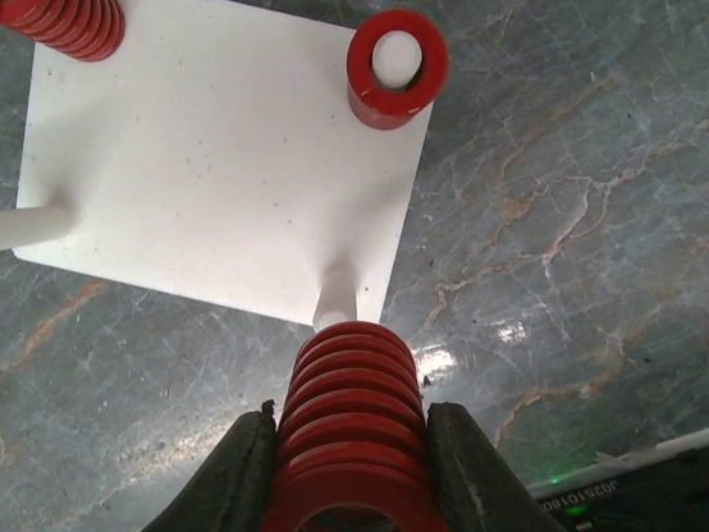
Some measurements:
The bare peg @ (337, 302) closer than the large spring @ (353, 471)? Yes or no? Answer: No.
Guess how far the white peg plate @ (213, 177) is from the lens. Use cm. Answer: Approximately 20.4 cm.
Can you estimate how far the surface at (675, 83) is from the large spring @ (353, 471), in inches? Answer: Approximately 8.5 in.
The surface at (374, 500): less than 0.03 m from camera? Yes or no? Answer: No.
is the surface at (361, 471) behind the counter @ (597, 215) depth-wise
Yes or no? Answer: No.
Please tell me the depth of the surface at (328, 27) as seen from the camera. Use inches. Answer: Approximately 7.6 in.
